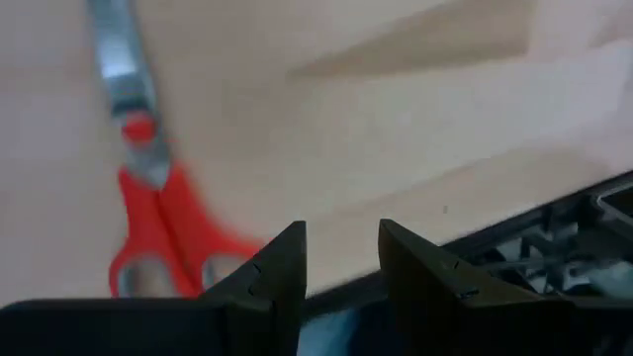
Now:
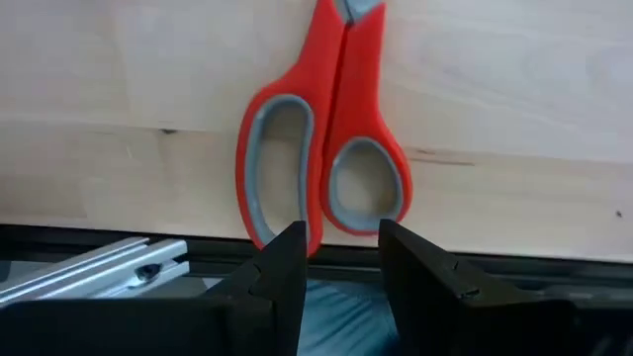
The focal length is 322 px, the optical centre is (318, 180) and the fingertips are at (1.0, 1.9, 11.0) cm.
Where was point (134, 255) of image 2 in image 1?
out of view
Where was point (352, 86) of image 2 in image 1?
[188, 226]
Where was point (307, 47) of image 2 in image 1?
[132, 225]
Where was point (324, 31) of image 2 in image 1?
[140, 207]
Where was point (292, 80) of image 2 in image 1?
[131, 249]
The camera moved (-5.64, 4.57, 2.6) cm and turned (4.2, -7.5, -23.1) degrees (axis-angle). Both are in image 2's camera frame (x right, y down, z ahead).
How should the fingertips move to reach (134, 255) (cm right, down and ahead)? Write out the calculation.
Match in image 1: out of view, so can't triangulate
Depth by eye ≈ 15.5 cm
Right of the camera ≈ -9.0 cm
Down from the camera ≈ 3.7 cm
From the fingertips = (right, down, depth) - fingertips = (-9.0, 3.7, 15.5) - (1.0, 1.9, 11.0) = (-10.0, 1.8, 4.5) cm
Between the fingers? no
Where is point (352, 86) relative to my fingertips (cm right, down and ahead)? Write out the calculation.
Match in image 1: (188, 226)
Lens distortion: small
Without the rotation = (188, 226) rotated by (-4.2, 7.5, 23.1) degrees = (221, 202)
Shift in x = 221 - 352 = -131 px
Pixels from centre = 221 - 318 = -97 px
Depth = (focal length * move right - pixels from centre * move ahead) / shift = (322 * (-5.64) - (-97) * 2.6) / (-131) = (-1816.08 - (-252.2)) / (-131) = -1563.88 / (-131) = 11.9 cm
Right of the camera = (x - centre x) * depth / focal length = (352 - 318) * 11.9 / 322 = 1.3 cm
Down from the camera = (y - centre y) * depth / focal length = (86 - 180) * 11.9 / 322 = -3.5 cm
From the fingertips = (right, down, depth) - fingertips = (1.3, -3.5, 11.9) - (1.0, 1.9, 11.0) = (0.3, -5.4, 0.9) cm
Between the fingers? no
